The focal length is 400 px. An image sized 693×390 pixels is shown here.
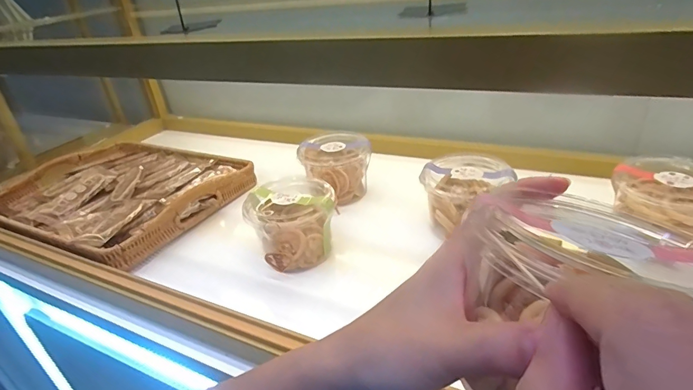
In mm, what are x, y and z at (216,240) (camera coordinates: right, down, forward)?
(-215, 76, 671)

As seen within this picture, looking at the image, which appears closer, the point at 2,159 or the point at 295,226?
the point at 295,226

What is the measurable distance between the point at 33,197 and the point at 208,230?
1.205 feet

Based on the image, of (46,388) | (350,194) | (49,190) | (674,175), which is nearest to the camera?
(674,175)

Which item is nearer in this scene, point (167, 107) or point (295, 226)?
point (295, 226)

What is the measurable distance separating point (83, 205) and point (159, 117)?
0.485 m

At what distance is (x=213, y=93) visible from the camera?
112.6 centimetres

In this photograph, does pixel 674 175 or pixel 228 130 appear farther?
pixel 228 130

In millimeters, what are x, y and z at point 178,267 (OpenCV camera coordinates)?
(-255, 110, 615)

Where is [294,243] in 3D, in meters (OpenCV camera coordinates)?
(-0.065, 0.061, 0.502)

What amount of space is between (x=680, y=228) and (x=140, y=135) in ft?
3.650

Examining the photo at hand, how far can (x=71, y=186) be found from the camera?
747 mm

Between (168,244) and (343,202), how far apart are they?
0.270 meters

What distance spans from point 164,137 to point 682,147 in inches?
44.00

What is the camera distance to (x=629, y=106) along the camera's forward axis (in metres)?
0.724

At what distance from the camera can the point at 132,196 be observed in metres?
0.686

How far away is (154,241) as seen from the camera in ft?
1.904

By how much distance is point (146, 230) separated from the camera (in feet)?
1.869

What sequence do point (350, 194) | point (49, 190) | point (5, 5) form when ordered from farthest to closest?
point (5, 5) > point (49, 190) > point (350, 194)

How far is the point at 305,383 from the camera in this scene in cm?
21.9

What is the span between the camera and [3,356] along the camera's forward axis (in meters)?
0.954

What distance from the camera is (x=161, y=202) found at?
646mm

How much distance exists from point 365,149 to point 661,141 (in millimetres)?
500
